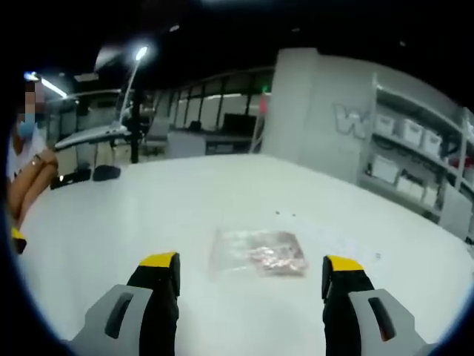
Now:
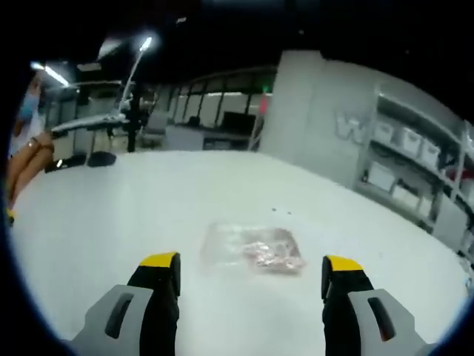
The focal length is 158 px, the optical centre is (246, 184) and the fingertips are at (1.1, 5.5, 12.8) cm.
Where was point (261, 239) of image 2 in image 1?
[266, 244]
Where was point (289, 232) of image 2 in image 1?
[293, 235]
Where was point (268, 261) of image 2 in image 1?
[273, 264]
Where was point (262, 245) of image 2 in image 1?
[267, 249]
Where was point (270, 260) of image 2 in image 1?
[275, 263]
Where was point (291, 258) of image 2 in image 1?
[295, 260]
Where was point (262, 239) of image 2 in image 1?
[267, 243]
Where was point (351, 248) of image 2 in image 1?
[354, 247]
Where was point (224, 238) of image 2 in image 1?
[229, 244]
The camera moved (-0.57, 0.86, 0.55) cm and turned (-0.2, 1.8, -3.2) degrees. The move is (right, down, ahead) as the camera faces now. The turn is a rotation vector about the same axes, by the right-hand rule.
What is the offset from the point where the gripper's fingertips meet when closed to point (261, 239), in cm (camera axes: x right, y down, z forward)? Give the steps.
Same point in image 1: (266, 244)
Lens distortion: small
Corrected for the turn = (266, 244) rotated by (0.2, -1.8, 3.2) degrees = (258, 244)
Disparity in y = 244 - 239 = 5 px, too small to triangulate
Estimated depth ≈ 20.7 cm
Right of the camera ≈ 2.1 cm
Down from the camera ≈ 7.6 cm
From the fingertips = (right, down, depth) - fingertips = (2.1, 7.6, 20.7) - (1.1, 5.5, 12.8) = (1.0, 2.1, 7.9) cm
Between the fingers? no
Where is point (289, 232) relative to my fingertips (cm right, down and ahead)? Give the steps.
Same point in image 1: (293, 235)
Lens distortion: small
Corrected for the turn = (293, 235) rotated by (0.2, -1.8, 3.2) degrees = (285, 236)
Disparity in x = 285 - 289 = -4 px, too small to triangulate
Estimated depth ≈ 23.8 cm
Right of the camera ≈ 7.0 cm
Down from the camera ≈ 7.7 cm
From the fingertips = (right, down, depth) - fingertips = (7.0, 7.7, 23.8) - (1.1, 5.5, 12.8) = (5.9, 2.2, 11.0) cm
Between the fingers? no
